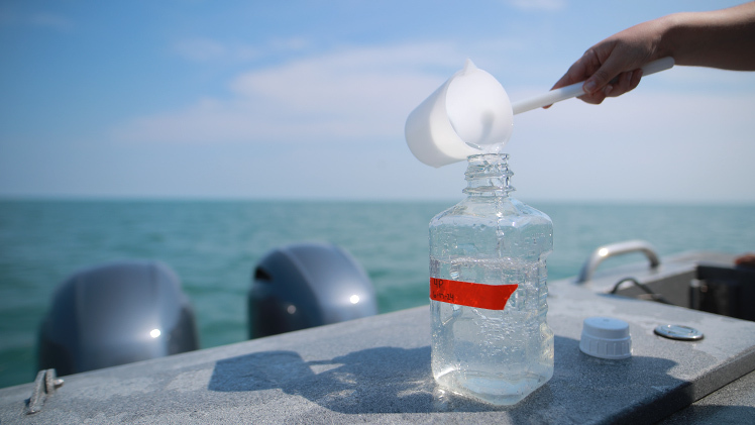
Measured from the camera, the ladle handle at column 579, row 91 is 19.3 in away.
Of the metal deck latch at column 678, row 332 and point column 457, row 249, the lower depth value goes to point column 457, row 249.
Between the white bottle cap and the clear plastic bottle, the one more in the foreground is the clear plastic bottle.
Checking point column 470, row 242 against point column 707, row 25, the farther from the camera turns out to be point column 707, row 25.
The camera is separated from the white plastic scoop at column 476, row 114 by 16.5 in.
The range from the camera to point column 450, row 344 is 16.6 in.
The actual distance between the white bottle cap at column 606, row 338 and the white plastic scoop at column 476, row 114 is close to 9.3 in.
